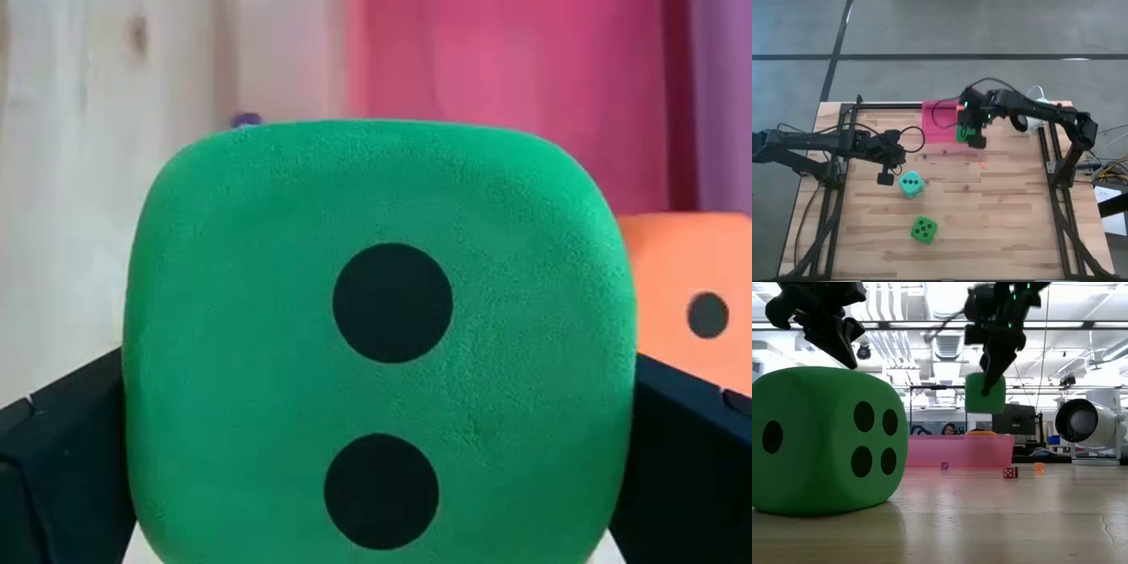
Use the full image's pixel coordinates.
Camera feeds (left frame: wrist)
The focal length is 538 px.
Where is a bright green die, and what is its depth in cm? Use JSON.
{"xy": [382, 335], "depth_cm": 7.5}
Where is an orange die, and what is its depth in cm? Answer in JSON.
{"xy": [716, 308], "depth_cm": 20.0}
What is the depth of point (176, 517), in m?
0.077
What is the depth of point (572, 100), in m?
0.280
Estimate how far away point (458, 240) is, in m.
0.073
